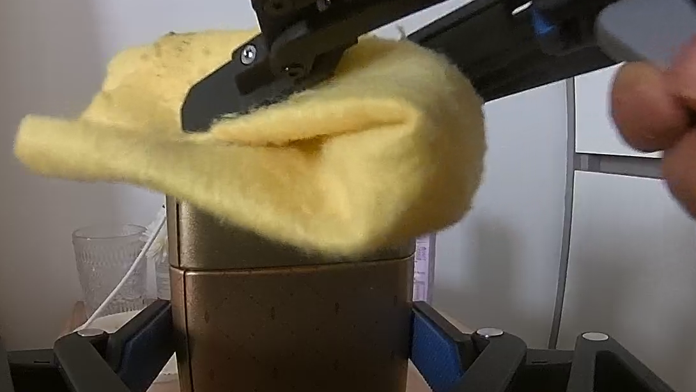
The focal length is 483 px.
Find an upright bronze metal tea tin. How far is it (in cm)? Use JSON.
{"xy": [292, 341], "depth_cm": 11.1}
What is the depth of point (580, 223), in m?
0.66
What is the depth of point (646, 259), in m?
0.53
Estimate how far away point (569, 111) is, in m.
0.66
